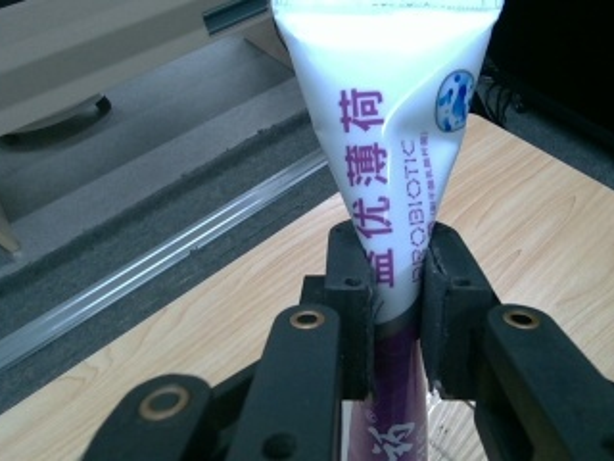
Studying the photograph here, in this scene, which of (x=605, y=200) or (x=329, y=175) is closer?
(x=605, y=200)

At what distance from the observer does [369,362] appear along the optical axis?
8.1 centimetres

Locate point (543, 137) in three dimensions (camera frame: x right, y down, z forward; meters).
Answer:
(0.808, -0.318, 1.343)

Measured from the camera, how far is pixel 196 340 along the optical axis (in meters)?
0.380

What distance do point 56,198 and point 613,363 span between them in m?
1.567

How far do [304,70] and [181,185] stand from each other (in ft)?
4.564

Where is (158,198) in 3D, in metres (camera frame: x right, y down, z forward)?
(-0.469, -0.101, 1.377)

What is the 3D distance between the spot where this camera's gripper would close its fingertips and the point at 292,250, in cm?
31.5

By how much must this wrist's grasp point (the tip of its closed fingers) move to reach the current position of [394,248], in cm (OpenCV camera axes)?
(-0.3, -0.4, -2.7)

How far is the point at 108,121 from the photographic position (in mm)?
1672

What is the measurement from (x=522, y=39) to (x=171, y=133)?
1233mm

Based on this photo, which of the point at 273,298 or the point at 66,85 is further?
the point at 66,85

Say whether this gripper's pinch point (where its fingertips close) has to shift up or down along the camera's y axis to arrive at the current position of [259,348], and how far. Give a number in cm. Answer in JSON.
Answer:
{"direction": "down", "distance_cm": 9.5}

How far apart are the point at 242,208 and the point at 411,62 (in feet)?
4.080

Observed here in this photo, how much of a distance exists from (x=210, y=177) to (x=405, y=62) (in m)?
1.383

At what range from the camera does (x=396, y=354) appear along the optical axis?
92 millimetres

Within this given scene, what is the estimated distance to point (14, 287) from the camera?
4.066 feet

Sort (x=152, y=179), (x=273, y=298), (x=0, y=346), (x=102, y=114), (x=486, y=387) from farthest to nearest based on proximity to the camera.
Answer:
(x=102, y=114) > (x=152, y=179) > (x=0, y=346) > (x=273, y=298) > (x=486, y=387)

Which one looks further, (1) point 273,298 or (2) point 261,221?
(2) point 261,221

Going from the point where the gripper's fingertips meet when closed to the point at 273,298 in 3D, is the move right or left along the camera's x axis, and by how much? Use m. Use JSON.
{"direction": "left", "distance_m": 0.051}

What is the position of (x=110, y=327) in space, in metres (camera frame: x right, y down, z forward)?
(-0.505, 0.251, 1.128)

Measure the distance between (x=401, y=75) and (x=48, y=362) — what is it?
126.4 cm

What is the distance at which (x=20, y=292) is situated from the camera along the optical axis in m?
1.224

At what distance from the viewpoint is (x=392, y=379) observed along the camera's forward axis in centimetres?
9.3

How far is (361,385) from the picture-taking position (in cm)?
8.1

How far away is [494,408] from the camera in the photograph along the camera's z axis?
2.77 inches

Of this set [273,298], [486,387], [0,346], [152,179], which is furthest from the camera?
[152,179]
